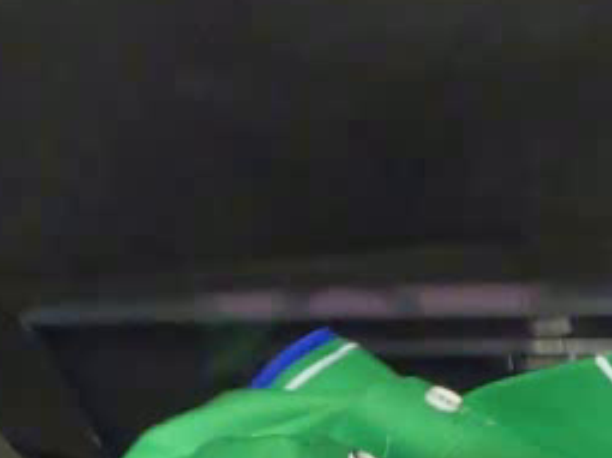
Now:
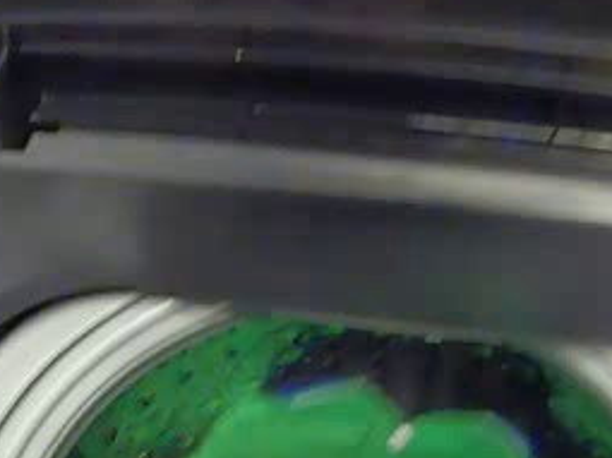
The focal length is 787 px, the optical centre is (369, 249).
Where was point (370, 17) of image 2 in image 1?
out of view
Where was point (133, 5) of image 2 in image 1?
out of view
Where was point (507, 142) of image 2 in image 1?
out of view
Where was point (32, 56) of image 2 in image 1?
out of view
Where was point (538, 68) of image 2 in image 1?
out of view
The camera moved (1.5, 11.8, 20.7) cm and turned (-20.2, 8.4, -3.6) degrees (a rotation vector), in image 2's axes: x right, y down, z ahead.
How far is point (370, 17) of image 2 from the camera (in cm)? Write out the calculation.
Same point in image 1: out of view, so can't triangulate
Estimated depth ≈ 18.8 cm
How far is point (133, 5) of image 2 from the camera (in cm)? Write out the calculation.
Same point in image 1: out of view, so can't triangulate
Estimated depth ≈ 19.2 cm
